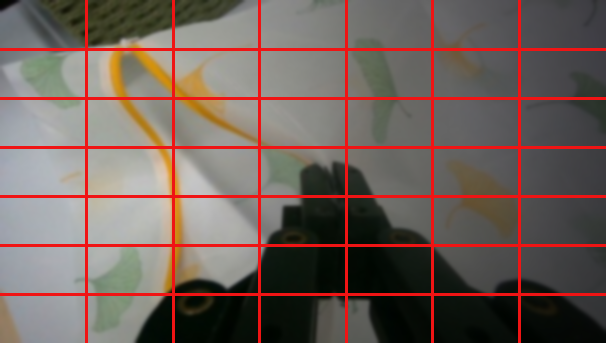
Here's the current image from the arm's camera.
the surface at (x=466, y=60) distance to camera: 25cm
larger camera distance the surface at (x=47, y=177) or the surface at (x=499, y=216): the surface at (x=47, y=177)
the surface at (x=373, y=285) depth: 8cm
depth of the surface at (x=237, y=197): 22cm
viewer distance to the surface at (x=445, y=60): 25cm
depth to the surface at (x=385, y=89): 25cm
